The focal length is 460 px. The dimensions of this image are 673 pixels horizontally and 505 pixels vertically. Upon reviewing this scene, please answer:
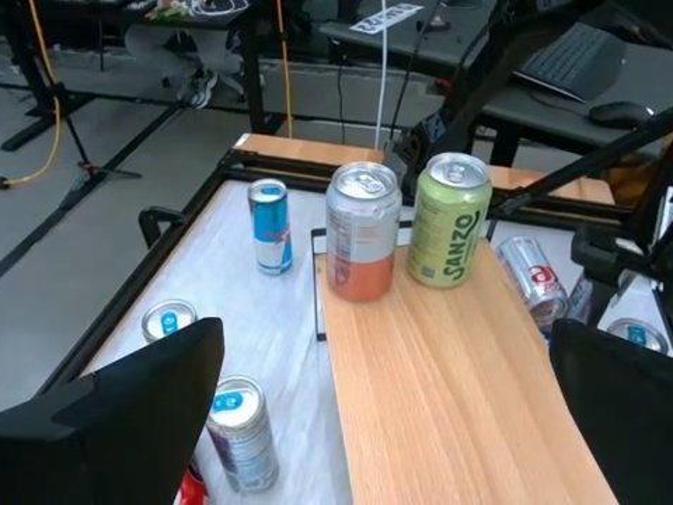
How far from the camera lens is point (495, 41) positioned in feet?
1.660

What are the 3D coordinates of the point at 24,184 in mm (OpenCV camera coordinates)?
(-1579, -344, 2299)

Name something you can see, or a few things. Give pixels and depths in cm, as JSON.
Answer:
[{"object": "green can", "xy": [452, 222], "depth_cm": 39.4}, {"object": "silver-and-orange can", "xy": [361, 230], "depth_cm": 37.7}]

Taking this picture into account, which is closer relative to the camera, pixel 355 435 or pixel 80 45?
pixel 355 435

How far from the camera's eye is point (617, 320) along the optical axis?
57.5 centimetres

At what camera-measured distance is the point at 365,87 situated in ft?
10.179

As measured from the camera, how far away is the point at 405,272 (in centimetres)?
47.4

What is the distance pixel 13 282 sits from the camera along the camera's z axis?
1.816m

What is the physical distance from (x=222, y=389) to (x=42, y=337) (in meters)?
1.569

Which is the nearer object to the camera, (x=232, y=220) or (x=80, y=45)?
(x=232, y=220)

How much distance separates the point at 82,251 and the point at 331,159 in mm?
1511

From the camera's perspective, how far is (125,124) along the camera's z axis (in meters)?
2.773

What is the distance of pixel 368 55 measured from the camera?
1057 millimetres

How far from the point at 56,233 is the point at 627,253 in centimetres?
222.4

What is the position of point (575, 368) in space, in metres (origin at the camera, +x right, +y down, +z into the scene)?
(0.051, 0.024, 0.094)

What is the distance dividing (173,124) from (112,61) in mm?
1212

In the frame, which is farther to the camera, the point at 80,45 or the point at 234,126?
the point at 80,45

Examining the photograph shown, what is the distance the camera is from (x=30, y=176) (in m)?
2.360
